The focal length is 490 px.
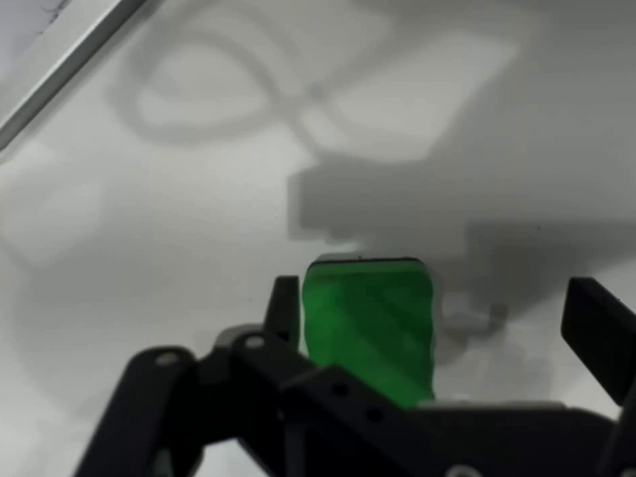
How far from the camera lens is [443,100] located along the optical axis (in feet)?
0.650

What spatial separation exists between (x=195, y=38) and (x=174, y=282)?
0.343 feet

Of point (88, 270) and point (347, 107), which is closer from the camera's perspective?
point (347, 107)

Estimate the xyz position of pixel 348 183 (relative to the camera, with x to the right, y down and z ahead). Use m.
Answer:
(0.013, -0.023, 0.210)

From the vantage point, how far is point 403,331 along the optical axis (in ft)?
0.665

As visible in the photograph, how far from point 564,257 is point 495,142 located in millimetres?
60

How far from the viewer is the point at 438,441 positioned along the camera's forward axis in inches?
2.98

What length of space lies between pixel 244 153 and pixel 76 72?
7.4cm

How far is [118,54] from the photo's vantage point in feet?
0.658

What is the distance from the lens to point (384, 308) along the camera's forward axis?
0.661ft

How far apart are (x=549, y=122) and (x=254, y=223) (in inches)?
5.12

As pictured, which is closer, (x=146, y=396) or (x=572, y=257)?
(x=146, y=396)

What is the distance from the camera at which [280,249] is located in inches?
8.63

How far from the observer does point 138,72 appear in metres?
0.202

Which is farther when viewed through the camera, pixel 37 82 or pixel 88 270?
pixel 88 270

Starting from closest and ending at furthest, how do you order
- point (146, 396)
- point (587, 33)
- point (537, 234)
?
point (146, 396) < point (587, 33) < point (537, 234)

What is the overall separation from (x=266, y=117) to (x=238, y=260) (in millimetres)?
64

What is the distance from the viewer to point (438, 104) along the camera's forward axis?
199 mm

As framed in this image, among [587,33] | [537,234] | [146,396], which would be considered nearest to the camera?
[146,396]

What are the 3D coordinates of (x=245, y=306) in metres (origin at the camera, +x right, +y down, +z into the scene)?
(-0.033, 0.031, 0.227)

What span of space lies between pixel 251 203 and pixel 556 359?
15.8 cm

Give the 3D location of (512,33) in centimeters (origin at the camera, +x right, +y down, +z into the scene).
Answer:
(7.6, -8.0, 19.0)

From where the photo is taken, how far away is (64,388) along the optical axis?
24.3 centimetres
